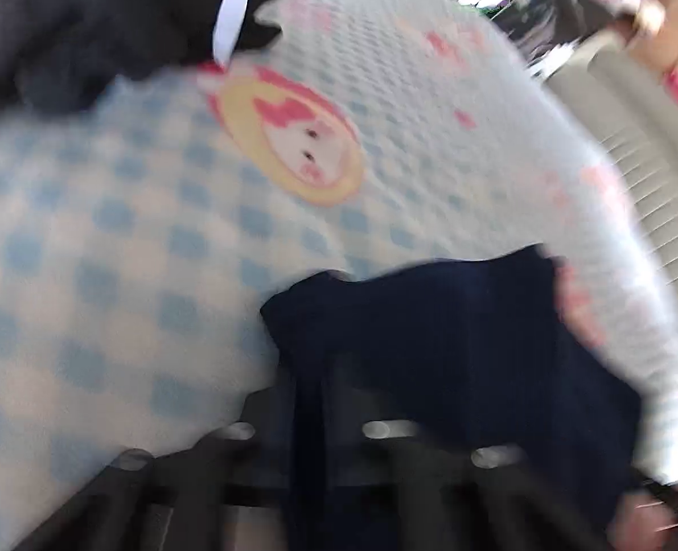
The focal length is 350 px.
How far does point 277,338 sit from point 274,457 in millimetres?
56

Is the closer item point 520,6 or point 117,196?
point 117,196

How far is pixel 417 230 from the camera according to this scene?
0.751 ft

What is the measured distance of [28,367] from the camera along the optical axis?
0.229 ft

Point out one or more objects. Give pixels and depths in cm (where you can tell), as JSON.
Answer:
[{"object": "navy garment", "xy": [457, 349], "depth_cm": 17.5}, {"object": "white cuff", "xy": [232, 12], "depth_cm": 17.0}, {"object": "grey headboard", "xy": [657, 167]}]

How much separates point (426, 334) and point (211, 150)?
140mm

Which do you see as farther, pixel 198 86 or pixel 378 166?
pixel 378 166

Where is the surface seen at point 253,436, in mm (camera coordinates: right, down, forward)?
(-22, 42, 83)

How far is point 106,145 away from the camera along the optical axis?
0.126 meters

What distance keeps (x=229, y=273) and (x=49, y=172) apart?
8.9 cm

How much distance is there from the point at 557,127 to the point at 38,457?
110.0cm

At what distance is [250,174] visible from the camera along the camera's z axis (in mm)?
168

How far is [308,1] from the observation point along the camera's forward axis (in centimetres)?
39.3

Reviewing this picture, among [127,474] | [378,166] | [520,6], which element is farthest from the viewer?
[520,6]

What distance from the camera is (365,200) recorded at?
21.2 centimetres

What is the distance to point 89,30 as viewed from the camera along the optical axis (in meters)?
0.101

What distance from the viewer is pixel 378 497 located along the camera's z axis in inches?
2.73

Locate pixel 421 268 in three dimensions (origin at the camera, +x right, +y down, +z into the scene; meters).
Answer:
(0.045, -0.004, 0.189)
